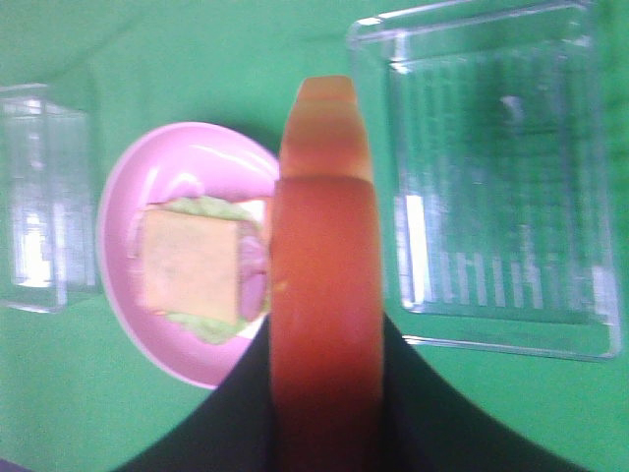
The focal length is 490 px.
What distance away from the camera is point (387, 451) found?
7.7 cm

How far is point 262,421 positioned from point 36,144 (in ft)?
1.64

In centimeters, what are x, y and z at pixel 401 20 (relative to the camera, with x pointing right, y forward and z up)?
(5.8, 33.2, 13.3)

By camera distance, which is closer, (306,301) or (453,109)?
(306,301)

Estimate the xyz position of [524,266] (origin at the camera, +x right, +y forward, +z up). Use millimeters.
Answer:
(132, 311, -31)

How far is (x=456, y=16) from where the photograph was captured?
1.054 ft

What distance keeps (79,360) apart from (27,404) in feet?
0.34

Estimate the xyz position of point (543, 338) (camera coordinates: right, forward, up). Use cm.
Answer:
(14.3, 31.0, -7.6)

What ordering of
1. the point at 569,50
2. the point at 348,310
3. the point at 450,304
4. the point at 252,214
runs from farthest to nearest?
the point at 252,214 > the point at 450,304 > the point at 569,50 > the point at 348,310

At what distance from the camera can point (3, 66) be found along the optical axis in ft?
1.64

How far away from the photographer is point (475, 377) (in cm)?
32.9

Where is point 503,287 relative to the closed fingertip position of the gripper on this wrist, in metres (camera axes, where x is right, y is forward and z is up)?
(0.121, 0.196, -0.013)

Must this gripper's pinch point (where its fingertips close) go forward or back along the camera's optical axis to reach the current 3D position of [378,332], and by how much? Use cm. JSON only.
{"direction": "back", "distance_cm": 4.0}

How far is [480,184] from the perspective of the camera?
0.32m

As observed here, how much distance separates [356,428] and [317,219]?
0.106ft

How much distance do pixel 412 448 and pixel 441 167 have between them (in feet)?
0.93

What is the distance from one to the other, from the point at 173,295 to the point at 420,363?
0.33 m

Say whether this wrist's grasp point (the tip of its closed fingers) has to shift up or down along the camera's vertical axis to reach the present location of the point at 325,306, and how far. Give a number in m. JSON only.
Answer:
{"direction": "up", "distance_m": 0.018}

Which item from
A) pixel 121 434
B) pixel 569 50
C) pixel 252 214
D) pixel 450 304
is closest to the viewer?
pixel 569 50

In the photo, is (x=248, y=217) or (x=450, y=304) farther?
(x=248, y=217)

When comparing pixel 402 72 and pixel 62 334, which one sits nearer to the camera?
pixel 402 72

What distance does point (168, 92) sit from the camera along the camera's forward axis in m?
0.42

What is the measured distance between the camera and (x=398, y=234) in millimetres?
344

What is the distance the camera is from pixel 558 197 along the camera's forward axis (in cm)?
30.2

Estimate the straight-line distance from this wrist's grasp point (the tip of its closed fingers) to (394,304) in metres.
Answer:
0.24

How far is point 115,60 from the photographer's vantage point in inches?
17.38

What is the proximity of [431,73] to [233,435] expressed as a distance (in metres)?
0.30
